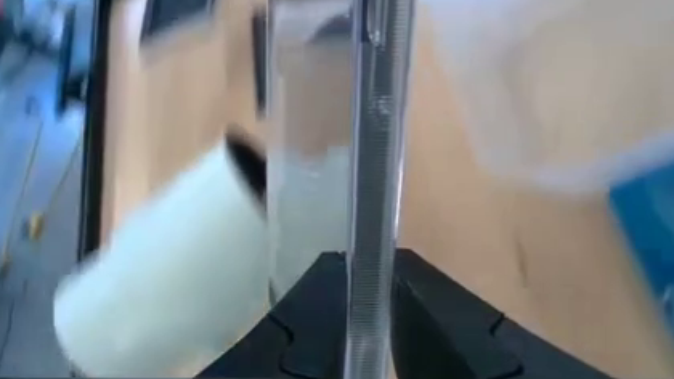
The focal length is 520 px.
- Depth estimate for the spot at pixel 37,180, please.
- 297.0cm
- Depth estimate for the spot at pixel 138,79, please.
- 66.3cm
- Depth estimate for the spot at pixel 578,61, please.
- 32.5cm
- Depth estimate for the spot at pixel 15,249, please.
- 294.2cm
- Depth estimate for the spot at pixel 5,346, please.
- 270.0cm
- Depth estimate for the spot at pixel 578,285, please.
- 29.5cm
